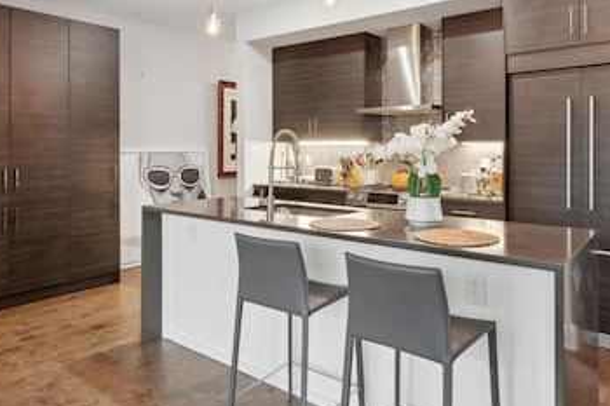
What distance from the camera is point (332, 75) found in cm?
517

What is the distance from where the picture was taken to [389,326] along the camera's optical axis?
1.85m

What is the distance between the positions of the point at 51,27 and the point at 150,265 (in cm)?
249

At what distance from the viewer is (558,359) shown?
70.4 inches

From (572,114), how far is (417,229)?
1767 millimetres

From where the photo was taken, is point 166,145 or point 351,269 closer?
point 351,269

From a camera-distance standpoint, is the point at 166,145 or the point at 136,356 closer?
the point at 136,356

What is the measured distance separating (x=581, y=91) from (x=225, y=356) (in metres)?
2.88

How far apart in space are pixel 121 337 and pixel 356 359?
6.57 ft

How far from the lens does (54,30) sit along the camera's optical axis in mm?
4459

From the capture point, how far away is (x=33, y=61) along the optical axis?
4.34 metres

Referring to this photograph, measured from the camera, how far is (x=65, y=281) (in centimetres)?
477

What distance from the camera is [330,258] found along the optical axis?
2568 millimetres

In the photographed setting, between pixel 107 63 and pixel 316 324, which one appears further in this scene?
pixel 107 63

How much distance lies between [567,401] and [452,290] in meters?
0.54

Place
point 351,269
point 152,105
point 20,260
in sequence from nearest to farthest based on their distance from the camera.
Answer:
point 351,269 < point 20,260 < point 152,105

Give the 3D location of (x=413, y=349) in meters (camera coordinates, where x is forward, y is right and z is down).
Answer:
(1.80, 0.37, 0.49)

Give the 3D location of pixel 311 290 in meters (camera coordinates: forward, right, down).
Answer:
(2.39, 0.03, 0.39)

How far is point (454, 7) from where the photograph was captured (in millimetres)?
4031

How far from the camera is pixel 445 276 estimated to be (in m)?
2.16

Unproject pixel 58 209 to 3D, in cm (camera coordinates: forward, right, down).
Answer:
(465, -224, 5)

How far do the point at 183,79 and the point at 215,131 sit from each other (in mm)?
800

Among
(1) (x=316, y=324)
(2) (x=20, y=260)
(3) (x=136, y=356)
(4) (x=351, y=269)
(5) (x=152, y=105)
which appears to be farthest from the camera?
(5) (x=152, y=105)
